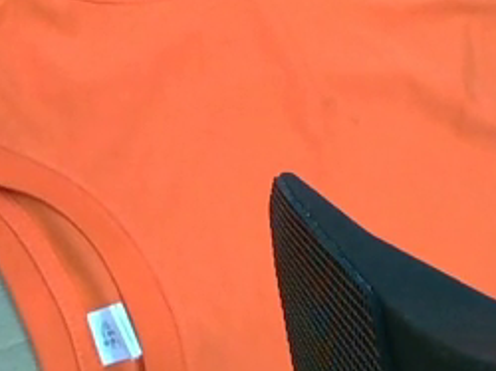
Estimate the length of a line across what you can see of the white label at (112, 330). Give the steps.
Actual size ≈ 2.5 cm
Endpoints: (105, 308), (122, 359)
Size in pixels = √((122 - 105)² + (359 - 308)²) = 54 px
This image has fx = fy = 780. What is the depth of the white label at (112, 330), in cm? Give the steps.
Distance from the camera = focal length · actual size / size in pixels = 780 · 2.5 / 54 = 36.1 cm
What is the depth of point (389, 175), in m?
0.453
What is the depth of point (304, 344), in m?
0.121
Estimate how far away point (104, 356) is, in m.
0.363
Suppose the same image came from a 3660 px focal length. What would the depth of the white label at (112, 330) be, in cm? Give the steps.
Distance from the camera = focal length · actual size / size in pixels = 3660 · 2.5 / 54 = 169.4 cm
